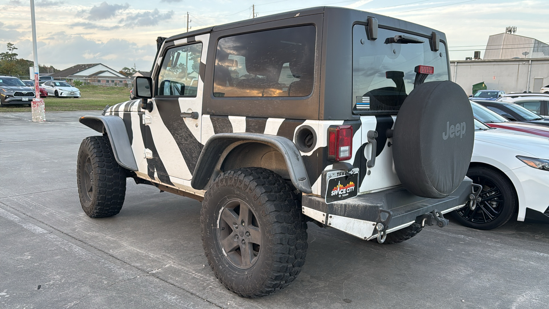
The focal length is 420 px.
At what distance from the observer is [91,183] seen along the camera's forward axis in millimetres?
4984

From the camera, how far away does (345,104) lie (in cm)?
284

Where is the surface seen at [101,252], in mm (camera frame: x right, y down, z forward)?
(-1615, 915, 3920)

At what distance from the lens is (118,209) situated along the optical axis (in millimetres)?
4895

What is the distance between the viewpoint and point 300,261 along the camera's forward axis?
9.62ft

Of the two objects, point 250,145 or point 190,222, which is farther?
point 190,222

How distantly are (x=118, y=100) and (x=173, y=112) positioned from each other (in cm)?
2951

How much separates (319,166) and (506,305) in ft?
5.92

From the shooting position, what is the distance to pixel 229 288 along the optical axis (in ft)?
10.3

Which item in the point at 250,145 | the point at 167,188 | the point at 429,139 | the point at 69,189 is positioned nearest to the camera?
the point at 429,139

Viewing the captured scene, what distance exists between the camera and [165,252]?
13.0 ft

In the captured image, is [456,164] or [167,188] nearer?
[456,164]

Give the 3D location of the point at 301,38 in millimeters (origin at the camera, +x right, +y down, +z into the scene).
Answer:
(187, -811, 2957)

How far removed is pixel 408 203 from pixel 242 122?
143 cm

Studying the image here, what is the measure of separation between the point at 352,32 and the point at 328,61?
296 millimetres

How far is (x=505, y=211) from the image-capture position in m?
4.67

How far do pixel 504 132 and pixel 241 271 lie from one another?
4133 mm

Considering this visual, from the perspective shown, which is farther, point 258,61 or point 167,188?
point 167,188

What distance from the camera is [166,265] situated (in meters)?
3.68

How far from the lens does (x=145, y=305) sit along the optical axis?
2973 millimetres

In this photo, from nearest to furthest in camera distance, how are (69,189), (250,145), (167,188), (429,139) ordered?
(429,139) < (250,145) < (167,188) < (69,189)

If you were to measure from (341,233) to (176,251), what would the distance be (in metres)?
1.81

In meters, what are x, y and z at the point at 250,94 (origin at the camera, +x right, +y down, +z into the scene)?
(-0.18, -0.47, 3.26)
